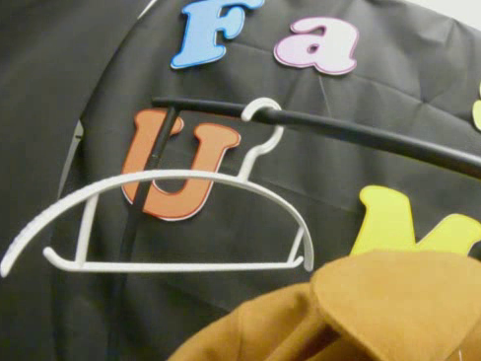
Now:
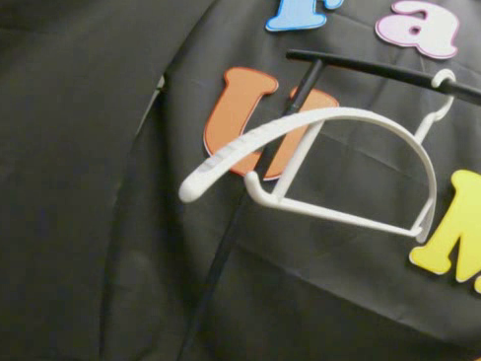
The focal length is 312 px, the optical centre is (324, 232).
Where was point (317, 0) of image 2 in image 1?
[218, 31]
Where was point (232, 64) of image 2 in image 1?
[141, 106]
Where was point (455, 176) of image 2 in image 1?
[364, 192]
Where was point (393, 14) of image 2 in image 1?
[292, 34]
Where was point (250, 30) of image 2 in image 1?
[158, 69]
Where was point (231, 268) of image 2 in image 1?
[161, 306]
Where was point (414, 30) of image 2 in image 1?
[312, 48]
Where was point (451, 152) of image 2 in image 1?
[359, 168]
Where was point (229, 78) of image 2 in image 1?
[138, 121]
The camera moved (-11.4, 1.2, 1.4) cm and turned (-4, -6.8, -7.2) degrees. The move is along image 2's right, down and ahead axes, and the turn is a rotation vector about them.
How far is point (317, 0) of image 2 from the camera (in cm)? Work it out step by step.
Same point in image 1: (218, 31)
Lens distortion: too large to triangulate
Depth by eye ≈ 63.7 cm
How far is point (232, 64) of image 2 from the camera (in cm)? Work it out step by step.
Same point in image 1: (141, 106)
Lens distortion: too large to triangulate
Depth by eye ≈ 67.1 cm
